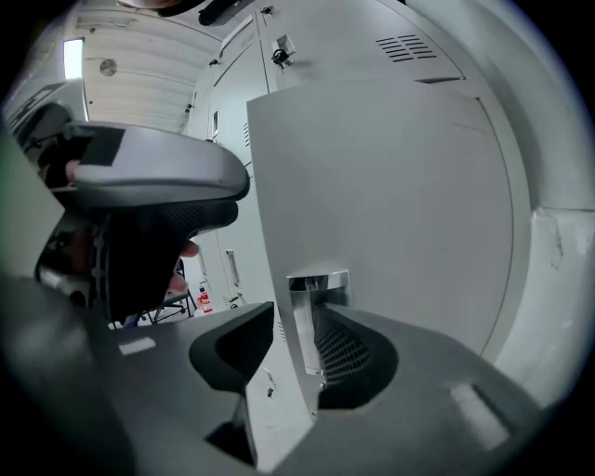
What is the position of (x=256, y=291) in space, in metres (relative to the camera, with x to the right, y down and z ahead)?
(-0.093, 0.132, 0.312)

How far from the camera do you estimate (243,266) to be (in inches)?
12.81

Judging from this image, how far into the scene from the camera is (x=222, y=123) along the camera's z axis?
0.999 ft

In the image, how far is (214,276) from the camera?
1.525 ft

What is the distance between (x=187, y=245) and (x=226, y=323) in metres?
0.060

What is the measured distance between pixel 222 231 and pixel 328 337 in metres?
0.367

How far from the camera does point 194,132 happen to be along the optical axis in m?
0.450

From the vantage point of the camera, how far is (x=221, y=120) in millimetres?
307

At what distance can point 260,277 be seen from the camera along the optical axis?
291 mm

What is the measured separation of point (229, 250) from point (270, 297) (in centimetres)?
17.0

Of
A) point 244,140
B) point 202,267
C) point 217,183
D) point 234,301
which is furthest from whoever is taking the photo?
point 202,267

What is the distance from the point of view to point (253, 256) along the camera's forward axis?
0.961 ft

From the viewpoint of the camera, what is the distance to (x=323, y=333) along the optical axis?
94 mm

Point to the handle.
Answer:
[318,284]

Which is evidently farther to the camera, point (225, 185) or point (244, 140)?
point (244, 140)

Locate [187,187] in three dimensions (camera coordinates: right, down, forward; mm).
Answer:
(-44, -20, 47)

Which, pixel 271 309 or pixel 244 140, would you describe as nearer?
pixel 271 309

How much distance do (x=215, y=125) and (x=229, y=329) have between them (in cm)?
51.3
